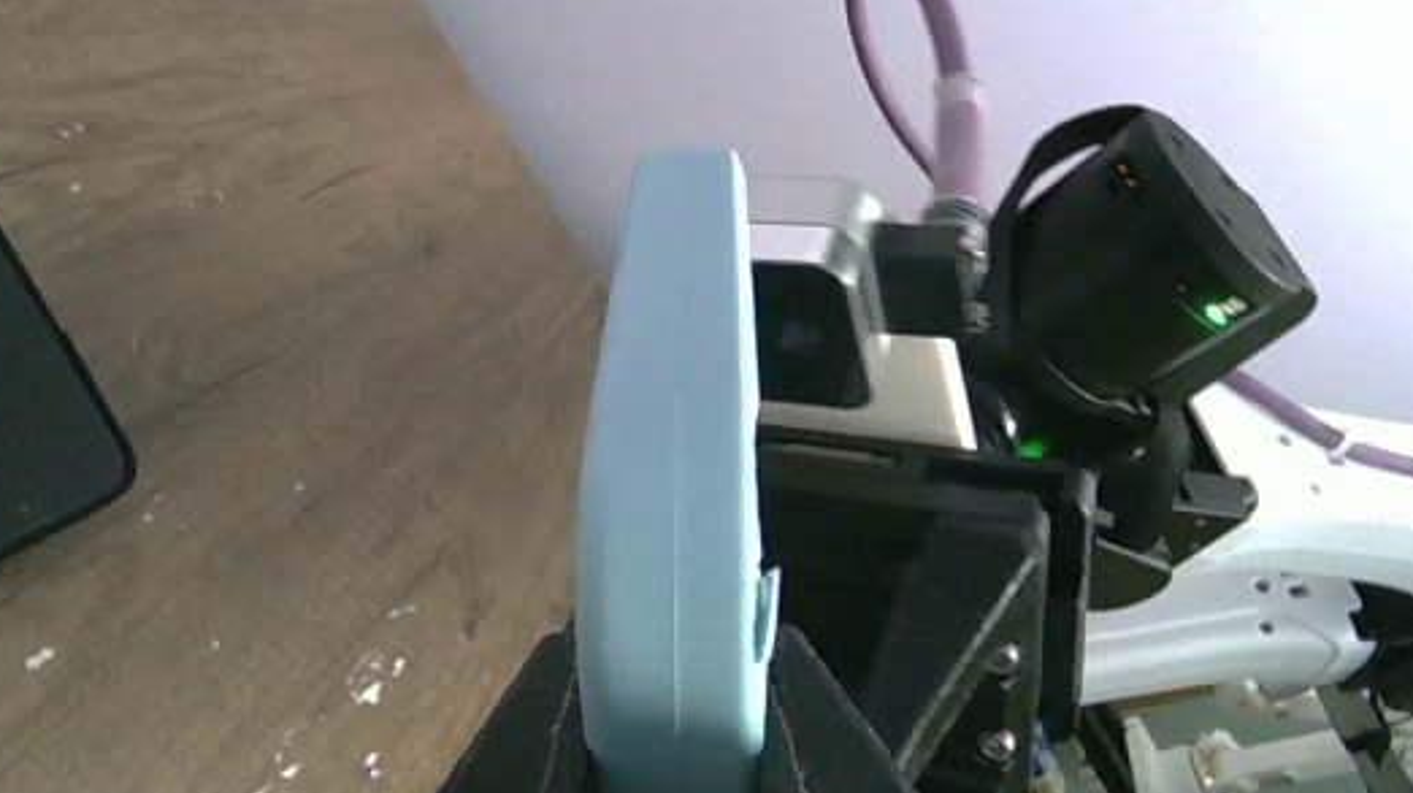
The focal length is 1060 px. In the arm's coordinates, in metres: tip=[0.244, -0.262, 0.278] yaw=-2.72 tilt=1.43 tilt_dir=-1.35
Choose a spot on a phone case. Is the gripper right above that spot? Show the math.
Phone case: at (675, 431)
Going straight down, the gripper lands: below the picture
Offset right in the picture ≈ -0.029 m
Offset up in the picture ≈ -0.003 m
Picture right, in the arm's axes = (cos(yaw), sin(yaw)) = (cos(-2.72), sin(-2.72)) = (-0.912, -0.409)
Picture up, in the arm's axes = (-sin(yaw), cos(yaw)) = (0.409, -0.912)
Move = offset right × picture right + offset up × picture up = -0.029 × (-0.912, -0.409) + (-0.003) × (0.409, -0.912) = (0.025, 0.015) m
Goal = tip + move = (0.244, -0.262) + (0.025, 0.015) = (0.269, -0.247) m
Distance to move = √(0.025² + 0.015²) = 0.029 m
Lined up (within 0.02 m)? 0.029 ≥ 0.02, so no
